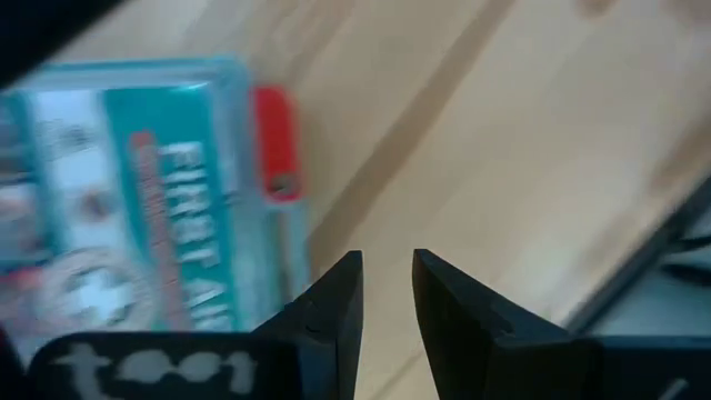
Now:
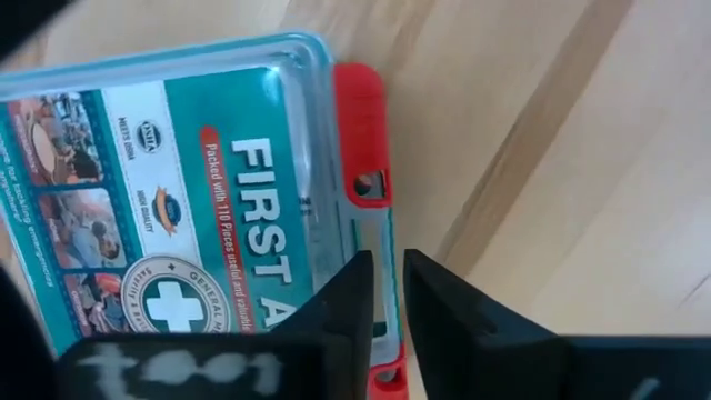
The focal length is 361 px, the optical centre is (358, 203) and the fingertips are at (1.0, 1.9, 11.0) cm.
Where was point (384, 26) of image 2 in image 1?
[284, 48]
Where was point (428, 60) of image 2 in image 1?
[318, 84]
